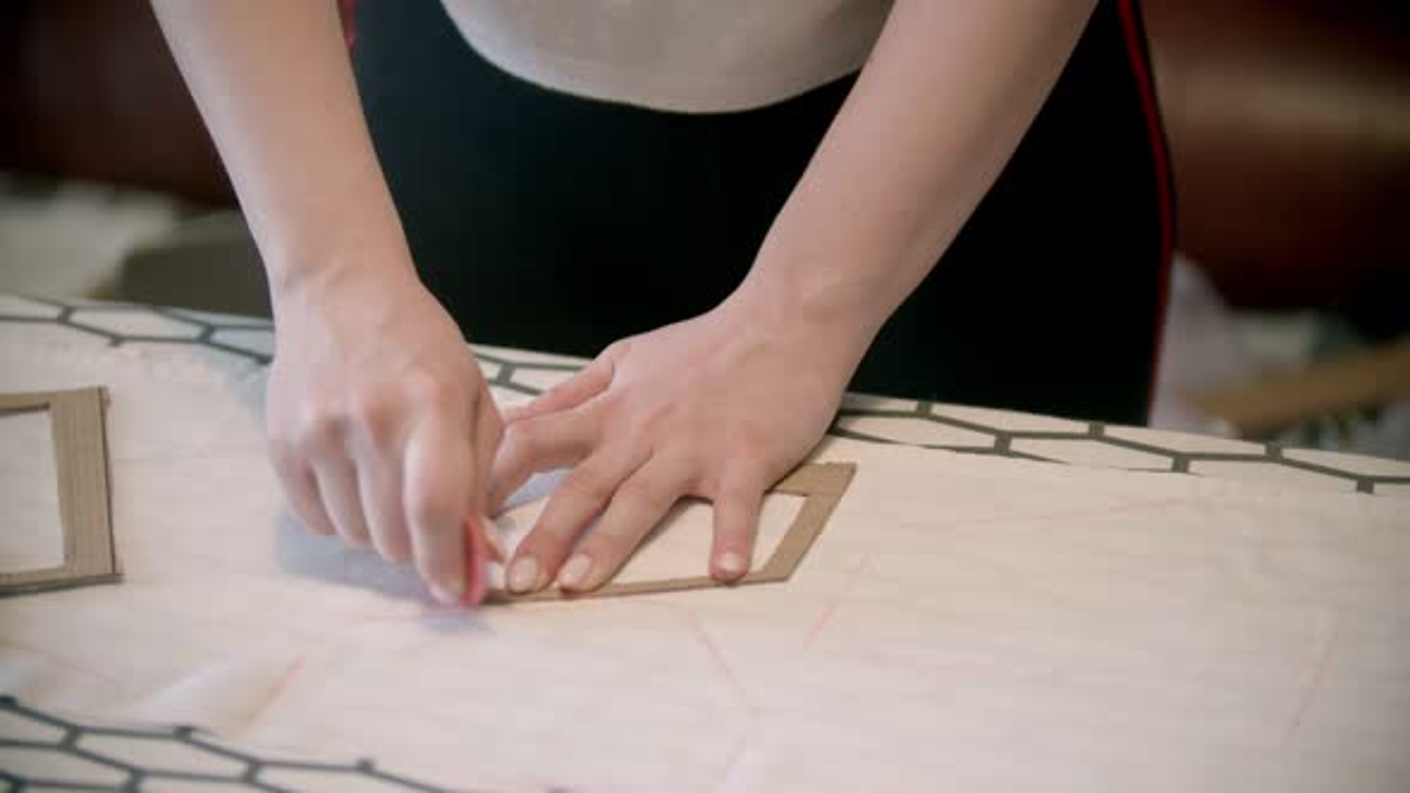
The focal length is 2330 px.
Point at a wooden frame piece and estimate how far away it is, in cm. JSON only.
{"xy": [773, 569], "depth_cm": 95.9}
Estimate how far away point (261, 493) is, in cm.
101.9
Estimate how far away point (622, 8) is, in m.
1.085
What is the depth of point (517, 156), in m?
1.207
